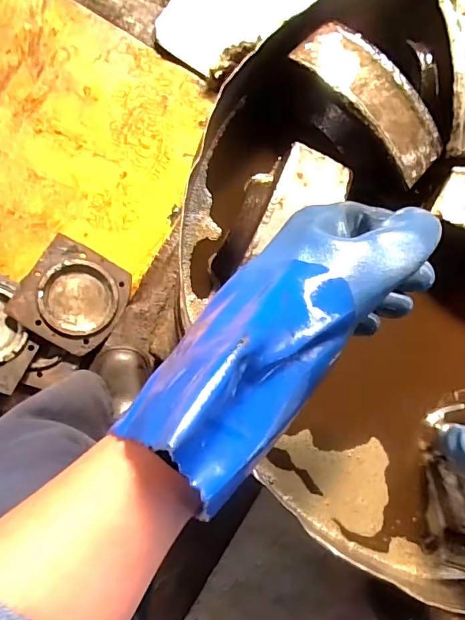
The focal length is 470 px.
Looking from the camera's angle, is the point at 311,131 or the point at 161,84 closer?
the point at 311,131

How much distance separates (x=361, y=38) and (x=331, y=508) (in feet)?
1.402

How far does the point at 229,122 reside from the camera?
466 millimetres

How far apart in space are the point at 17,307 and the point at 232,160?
0.445 m

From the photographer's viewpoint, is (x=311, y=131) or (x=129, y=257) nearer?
(x=311, y=131)

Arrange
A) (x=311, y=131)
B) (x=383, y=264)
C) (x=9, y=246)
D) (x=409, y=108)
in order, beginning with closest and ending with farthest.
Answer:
(x=383, y=264) < (x=409, y=108) < (x=311, y=131) < (x=9, y=246)

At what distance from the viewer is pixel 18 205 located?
80.4 centimetres

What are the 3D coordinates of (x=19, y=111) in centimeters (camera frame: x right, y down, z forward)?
(-37.5, -34.9, 82.6)

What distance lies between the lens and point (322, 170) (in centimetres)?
41.6

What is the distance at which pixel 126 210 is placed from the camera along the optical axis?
0.811 meters

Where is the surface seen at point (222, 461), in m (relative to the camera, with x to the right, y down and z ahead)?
(-0.004, 0.065, 0.202)

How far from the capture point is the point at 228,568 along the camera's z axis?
717mm

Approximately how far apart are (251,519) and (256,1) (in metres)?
0.902

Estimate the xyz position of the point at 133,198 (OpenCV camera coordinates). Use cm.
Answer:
(-17.1, -19.3, 81.3)

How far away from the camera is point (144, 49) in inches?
33.56

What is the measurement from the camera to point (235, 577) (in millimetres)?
716

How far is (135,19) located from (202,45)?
0.135 meters

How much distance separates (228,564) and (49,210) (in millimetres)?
645

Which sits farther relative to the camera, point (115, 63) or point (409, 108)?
point (115, 63)

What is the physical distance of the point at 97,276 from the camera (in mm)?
765

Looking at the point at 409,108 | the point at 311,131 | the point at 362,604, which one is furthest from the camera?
the point at 362,604

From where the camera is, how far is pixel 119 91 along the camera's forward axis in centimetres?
83.4

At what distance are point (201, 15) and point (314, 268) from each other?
82.5cm
